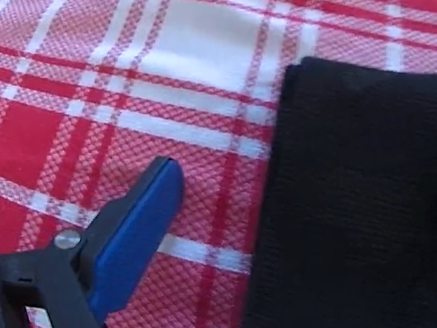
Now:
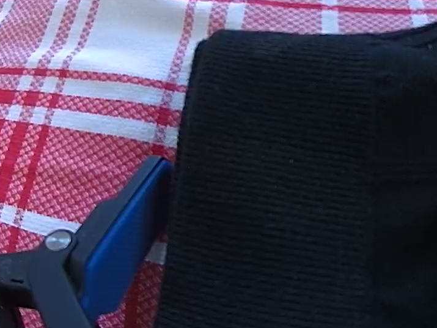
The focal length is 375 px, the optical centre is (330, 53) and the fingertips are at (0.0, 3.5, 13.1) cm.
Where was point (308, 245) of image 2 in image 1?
[383, 261]
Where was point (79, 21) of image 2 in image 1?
[146, 21]
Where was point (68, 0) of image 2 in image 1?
out of view
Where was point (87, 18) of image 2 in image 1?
[155, 19]
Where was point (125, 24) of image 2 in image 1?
[197, 31]
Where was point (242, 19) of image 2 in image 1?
[315, 41]
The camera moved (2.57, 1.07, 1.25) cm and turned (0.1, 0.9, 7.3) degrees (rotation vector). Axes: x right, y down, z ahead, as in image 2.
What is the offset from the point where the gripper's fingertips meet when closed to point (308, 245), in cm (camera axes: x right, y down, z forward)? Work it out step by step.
Match in image 1: (383, 261)
Lens distortion: too large to triangulate
Depth by eye ≈ 8.0 cm
Right of the camera ≈ -0.5 cm
Down from the camera ≈ 4.5 cm
Offset = (right, down, depth) - fingertips = (-0.5, 4.5, 8.0) - (0.0, 3.5, 13.1) = (-0.5, 1.0, -5.1) cm
If I closed now, would that point be between the fingertips? no
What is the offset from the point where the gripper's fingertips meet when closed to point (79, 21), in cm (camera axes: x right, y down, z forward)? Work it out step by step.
Match in image 1: (146, 21)
Lens distortion: too large to triangulate
Depth by eye ≈ 13.6 cm
Right of the camera ≈ -11.0 cm
Down from the camera ≈ -1.4 cm
Offset = (right, down, depth) - fingertips = (-11.0, -1.4, 13.6) - (0.0, 3.5, 13.1) = (-11.0, -4.9, 0.5) cm
If I closed now, would that point be between the fingertips? no
